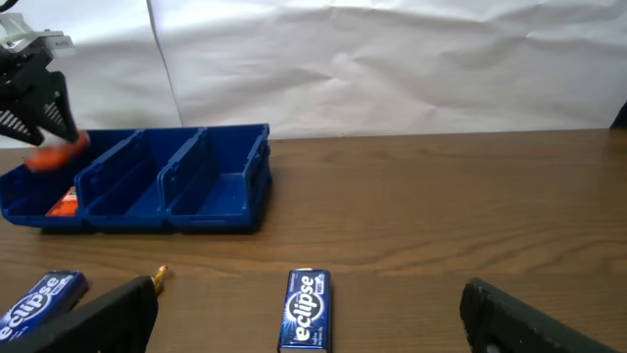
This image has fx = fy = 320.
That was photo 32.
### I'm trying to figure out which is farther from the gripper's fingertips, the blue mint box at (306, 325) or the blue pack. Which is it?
blue pack

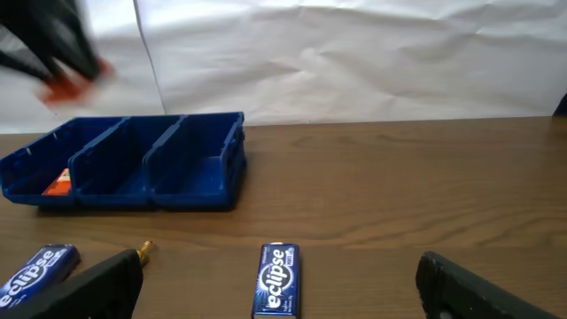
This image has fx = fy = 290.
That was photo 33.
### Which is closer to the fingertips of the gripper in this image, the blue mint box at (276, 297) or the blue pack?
blue mint box

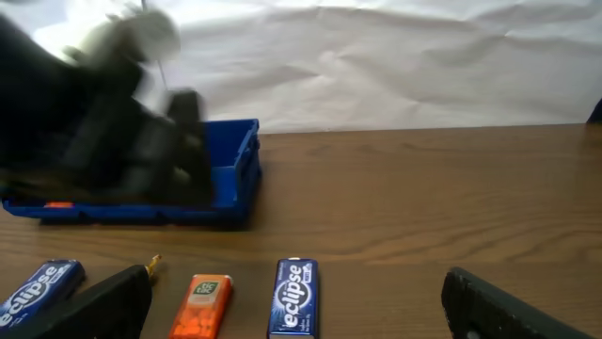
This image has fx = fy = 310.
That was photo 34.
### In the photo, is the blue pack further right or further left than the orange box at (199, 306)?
right

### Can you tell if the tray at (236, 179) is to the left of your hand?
yes

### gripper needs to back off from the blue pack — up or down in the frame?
up

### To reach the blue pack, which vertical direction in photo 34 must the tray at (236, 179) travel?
down

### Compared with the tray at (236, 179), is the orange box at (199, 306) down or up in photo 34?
down

